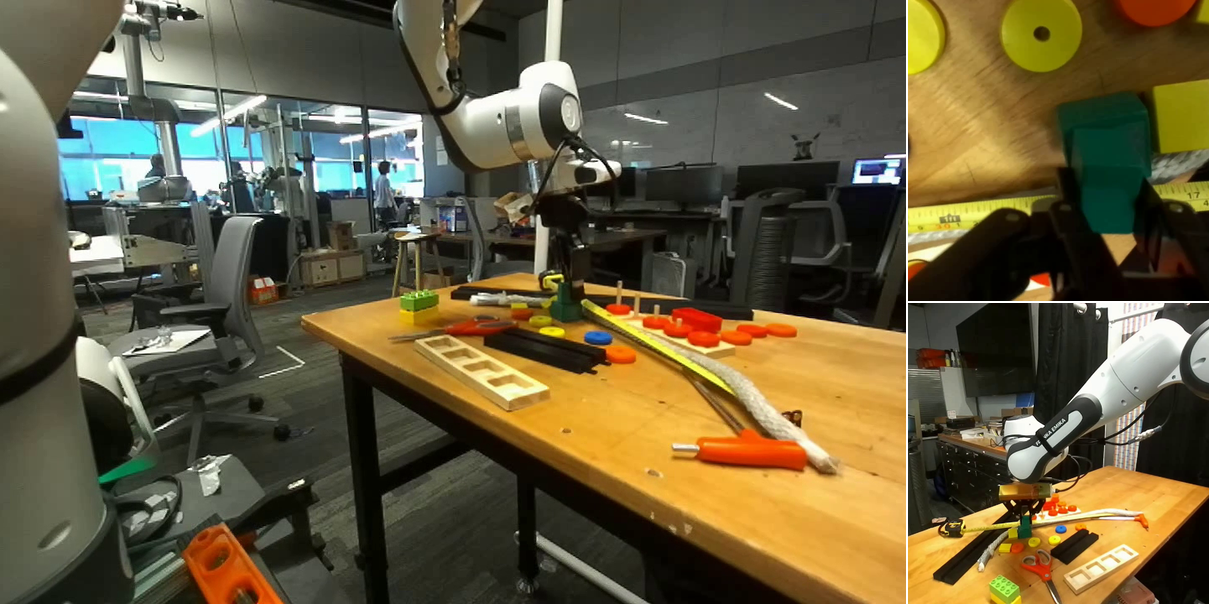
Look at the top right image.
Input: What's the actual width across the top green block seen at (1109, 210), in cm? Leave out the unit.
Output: 2.6
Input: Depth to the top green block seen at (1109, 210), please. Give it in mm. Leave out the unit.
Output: 148
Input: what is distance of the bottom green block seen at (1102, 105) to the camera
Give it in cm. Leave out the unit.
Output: 17.7
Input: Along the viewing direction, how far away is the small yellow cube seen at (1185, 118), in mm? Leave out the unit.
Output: 171
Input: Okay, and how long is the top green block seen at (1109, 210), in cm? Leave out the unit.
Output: 4.4
